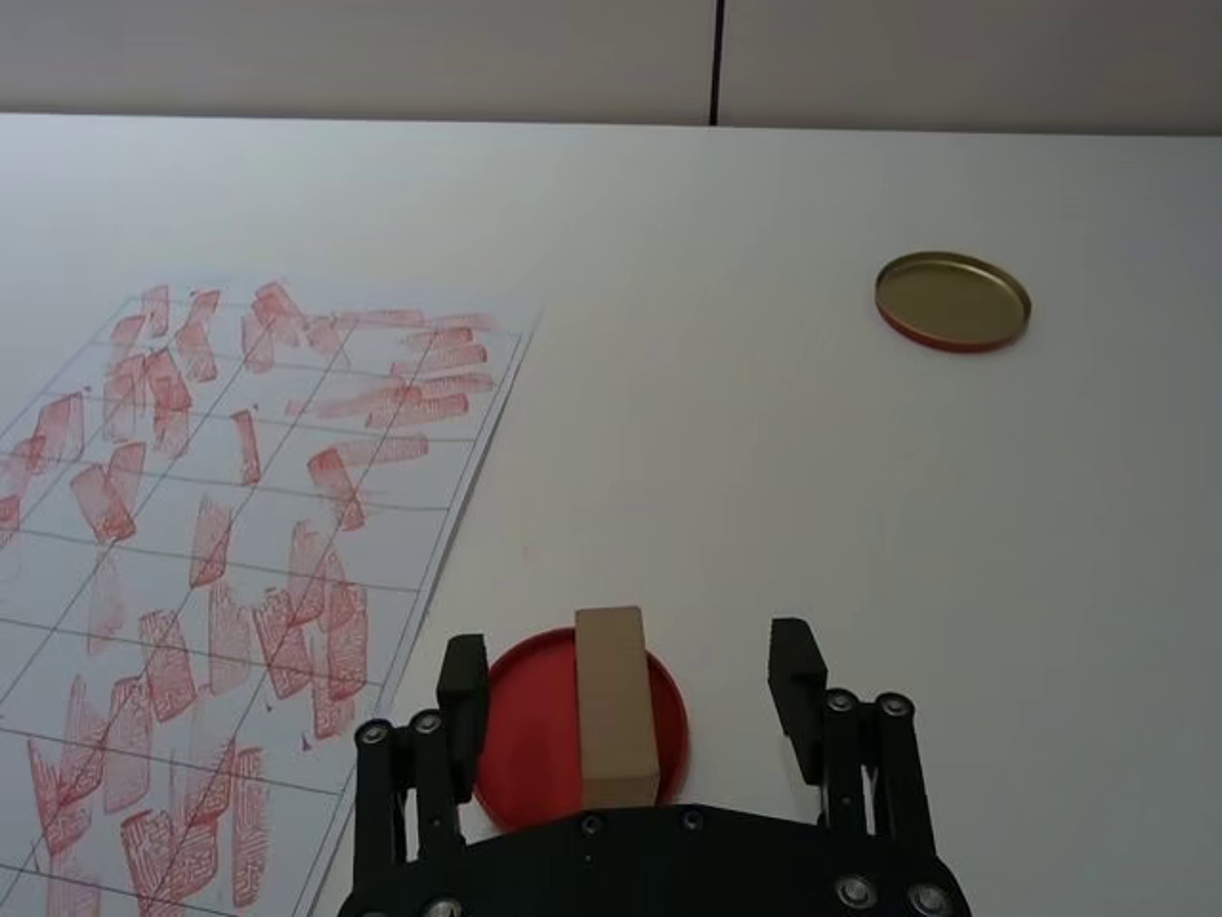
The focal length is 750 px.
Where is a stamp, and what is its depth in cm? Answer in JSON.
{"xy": [611, 705], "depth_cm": 18.9}
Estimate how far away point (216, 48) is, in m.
0.441
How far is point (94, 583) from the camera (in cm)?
25.8
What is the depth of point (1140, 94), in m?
0.408
